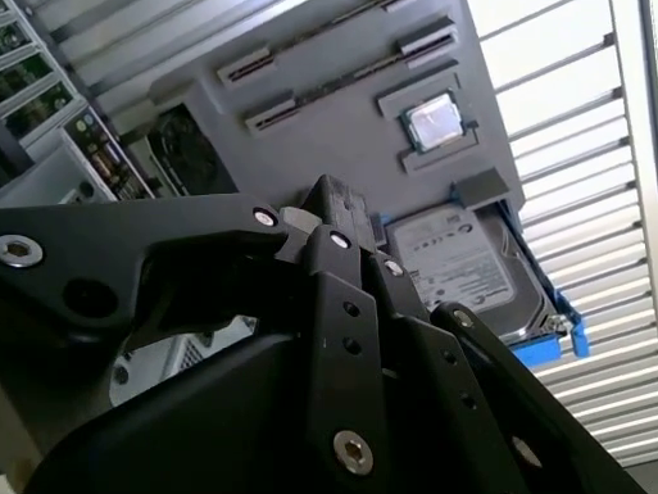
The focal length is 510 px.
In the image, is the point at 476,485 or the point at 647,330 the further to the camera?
the point at 647,330

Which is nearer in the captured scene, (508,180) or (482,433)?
(482,433)

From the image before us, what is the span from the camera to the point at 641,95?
0.36m

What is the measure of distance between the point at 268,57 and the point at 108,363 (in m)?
0.28

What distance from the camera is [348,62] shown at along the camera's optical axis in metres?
0.33

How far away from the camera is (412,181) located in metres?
0.38

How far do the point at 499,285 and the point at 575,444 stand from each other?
21.8 cm

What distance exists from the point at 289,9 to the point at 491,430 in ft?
0.97

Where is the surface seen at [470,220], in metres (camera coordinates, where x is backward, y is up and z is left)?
(-0.357, 0.019, -0.099)

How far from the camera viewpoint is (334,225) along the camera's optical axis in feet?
0.45

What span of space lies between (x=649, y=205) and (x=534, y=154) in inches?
4.33

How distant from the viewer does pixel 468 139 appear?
354 millimetres

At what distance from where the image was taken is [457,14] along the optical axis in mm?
315

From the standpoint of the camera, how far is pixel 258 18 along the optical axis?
0.32m

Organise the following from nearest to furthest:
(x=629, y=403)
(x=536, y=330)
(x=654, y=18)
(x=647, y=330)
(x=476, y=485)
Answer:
(x=476, y=485), (x=536, y=330), (x=654, y=18), (x=647, y=330), (x=629, y=403)

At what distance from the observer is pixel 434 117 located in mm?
341

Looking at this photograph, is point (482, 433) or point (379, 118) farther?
point (379, 118)

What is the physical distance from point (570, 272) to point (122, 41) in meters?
0.40

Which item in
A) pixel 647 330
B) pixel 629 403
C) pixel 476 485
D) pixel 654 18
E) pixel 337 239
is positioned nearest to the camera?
pixel 476 485

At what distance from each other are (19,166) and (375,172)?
0.23 meters

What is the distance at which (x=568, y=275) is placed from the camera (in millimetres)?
443

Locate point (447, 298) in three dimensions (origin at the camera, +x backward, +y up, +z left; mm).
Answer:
(-314, -31, -72)

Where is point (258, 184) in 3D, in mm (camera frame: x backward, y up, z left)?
(-378, 47, 53)
